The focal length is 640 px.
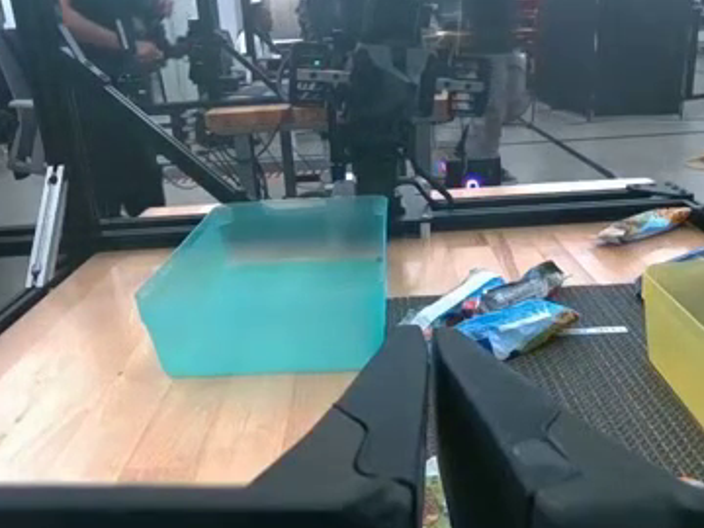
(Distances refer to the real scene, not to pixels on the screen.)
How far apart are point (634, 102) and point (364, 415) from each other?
6056 mm

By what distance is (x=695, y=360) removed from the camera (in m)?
0.367

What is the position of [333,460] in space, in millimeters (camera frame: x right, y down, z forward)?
(-2, 19, 62)

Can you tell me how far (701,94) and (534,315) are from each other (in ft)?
19.252

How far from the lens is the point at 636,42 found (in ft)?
17.235

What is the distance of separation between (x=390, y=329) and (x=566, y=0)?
5.670 meters

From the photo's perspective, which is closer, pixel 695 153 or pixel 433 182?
pixel 433 182

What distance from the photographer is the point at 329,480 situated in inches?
2.28

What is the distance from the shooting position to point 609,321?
1.659 feet

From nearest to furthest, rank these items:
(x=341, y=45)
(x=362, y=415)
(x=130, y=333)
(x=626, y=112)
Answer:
(x=362, y=415), (x=130, y=333), (x=341, y=45), (x=626, y=112)

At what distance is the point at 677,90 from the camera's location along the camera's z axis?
5.314 metres

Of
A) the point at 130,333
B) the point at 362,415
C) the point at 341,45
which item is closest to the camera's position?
the point at 362,415

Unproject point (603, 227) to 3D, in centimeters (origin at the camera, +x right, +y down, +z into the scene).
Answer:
(29.4, -4.2, 72.6)

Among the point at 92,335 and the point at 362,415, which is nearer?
the point at 362,415

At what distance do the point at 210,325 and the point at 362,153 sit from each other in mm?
344

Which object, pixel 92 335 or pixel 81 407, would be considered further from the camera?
pixel 92 335

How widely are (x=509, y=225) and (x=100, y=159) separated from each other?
0.549 metres

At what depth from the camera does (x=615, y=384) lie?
1.386 feet

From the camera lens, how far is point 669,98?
5.346 metres

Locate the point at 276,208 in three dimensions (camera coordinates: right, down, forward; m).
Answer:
(-0.082, -0.062, 0.697)

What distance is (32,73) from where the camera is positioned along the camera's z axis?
0.702 metres

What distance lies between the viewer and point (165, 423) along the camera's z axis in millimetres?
431

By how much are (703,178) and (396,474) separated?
437.7 cm
